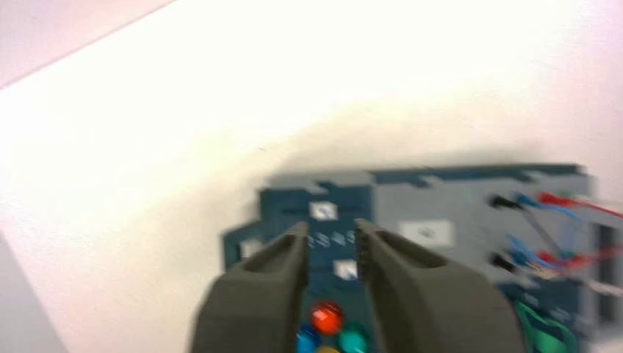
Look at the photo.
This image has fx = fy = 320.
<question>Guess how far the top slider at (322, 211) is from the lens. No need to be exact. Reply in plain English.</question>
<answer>About 30 centimeters from the camera.</answer>
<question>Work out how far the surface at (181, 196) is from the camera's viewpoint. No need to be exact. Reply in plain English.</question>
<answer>Around 39 centimeters.</answer>
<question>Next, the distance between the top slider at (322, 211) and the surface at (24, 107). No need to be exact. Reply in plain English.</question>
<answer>About 39 centimeters, straight-line.</answer>
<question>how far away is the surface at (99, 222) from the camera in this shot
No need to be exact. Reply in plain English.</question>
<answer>Roughly 39 centimeters.</answer>
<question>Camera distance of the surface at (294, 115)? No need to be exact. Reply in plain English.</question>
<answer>The camera is 39 centimeters from the surface at (294, 115).</answer>
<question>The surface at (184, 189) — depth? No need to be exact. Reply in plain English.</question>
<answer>The surface at (184, 189) sits about 39 centimeters away.</answer>
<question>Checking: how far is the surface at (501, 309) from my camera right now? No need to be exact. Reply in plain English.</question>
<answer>Around 7 centimeters.</answer>
